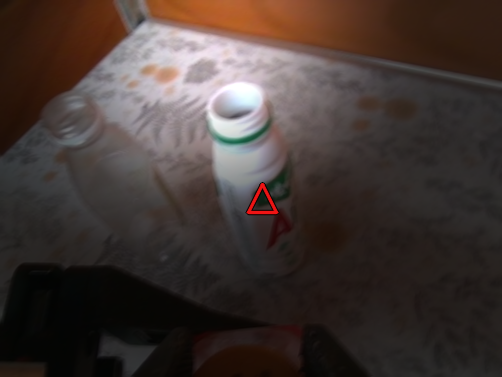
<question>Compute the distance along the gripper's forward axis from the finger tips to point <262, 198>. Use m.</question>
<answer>0.162</answer>
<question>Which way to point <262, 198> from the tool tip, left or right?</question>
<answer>right</answer>
